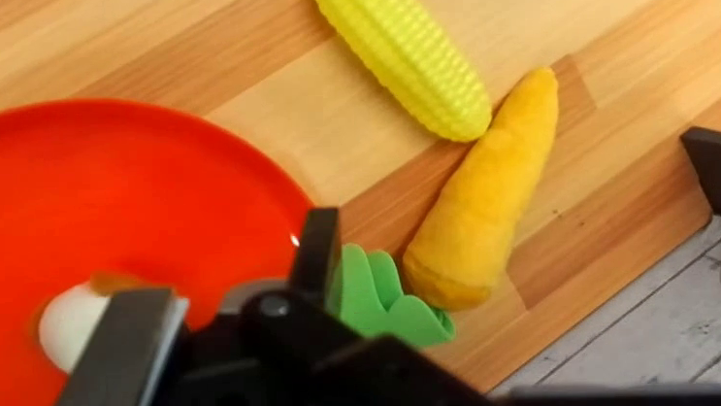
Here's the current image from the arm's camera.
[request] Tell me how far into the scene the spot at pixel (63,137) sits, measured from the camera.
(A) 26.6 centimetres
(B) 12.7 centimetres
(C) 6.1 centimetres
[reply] A
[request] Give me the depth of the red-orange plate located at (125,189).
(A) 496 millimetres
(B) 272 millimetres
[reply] B
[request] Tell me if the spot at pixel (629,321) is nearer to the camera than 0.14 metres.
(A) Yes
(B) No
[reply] B
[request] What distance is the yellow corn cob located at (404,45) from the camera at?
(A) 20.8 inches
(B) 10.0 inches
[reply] B
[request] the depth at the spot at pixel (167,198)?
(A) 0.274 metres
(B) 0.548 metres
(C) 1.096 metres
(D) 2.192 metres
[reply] A
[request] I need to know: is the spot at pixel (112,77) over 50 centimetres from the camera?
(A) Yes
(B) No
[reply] B
